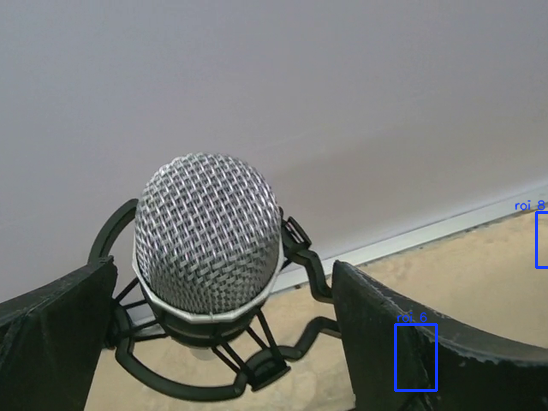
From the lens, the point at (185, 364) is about 44.4 cm away.
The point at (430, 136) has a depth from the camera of 35.8 cm.
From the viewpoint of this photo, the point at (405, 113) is 32.4 cm away.
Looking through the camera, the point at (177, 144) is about 28.1 cm away.
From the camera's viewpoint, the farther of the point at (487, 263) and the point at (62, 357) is the point at (487, 263).
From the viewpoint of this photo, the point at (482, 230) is 48.1 cm away.
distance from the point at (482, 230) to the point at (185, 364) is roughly 40.7 cm
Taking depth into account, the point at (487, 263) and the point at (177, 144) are 39.0 cm apart.
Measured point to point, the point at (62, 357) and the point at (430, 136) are 34.8 cm apart.
